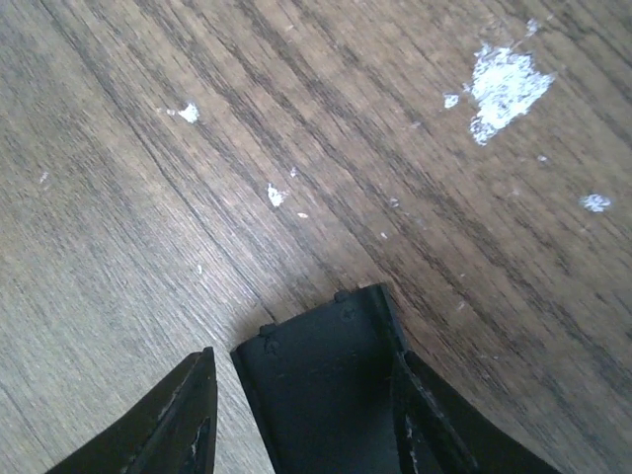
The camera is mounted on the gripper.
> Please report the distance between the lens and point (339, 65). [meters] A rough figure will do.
0.09 m.
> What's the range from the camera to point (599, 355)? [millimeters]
88 mm.
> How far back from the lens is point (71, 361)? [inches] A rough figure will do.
5 in.
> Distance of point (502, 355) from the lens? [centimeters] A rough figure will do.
9 cm.
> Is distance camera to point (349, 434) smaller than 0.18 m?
Yes.
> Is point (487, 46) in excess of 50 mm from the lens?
Yes.
